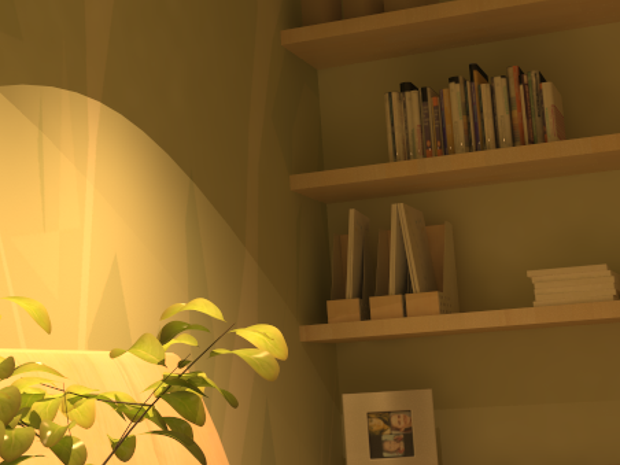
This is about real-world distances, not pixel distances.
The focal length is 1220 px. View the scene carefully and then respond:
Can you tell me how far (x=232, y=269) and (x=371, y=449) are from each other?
69cm

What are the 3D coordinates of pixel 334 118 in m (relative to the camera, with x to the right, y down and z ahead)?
(0.07, -0.33, 3.53)

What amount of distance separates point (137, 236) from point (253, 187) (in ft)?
2.15

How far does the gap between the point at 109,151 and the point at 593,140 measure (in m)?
1.28

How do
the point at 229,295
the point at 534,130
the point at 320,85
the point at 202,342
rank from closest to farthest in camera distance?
the point at 202,342 < the point at 229,295 < the point at 534,130 < the point at 320,85

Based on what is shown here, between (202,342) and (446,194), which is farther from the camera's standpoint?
(446,194)

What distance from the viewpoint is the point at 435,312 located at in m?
3.10

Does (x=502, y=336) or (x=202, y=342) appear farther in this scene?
(x=502, y=336)

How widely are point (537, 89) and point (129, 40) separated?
1.17 m

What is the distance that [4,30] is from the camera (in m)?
1.98

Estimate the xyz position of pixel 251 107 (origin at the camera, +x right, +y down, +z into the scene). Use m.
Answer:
(-0.15, -0.31, 3.02)

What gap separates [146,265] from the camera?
2381 mm

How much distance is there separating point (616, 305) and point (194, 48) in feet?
3.83

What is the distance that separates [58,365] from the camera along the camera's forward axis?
190cm

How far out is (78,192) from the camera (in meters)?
2.16

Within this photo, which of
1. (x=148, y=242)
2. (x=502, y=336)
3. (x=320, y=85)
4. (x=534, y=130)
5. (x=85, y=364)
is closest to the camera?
(x=85, y=364)

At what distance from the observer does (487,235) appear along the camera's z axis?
3.35 meters

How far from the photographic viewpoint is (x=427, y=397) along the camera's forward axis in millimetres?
3189

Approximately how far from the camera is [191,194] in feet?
8.60

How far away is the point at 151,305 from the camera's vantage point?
239 cm

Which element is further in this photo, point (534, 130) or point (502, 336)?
point (502, 336)

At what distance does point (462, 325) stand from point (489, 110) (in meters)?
0.56

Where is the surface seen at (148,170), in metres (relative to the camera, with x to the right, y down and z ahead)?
(-0.32, -0.12, 2.43)
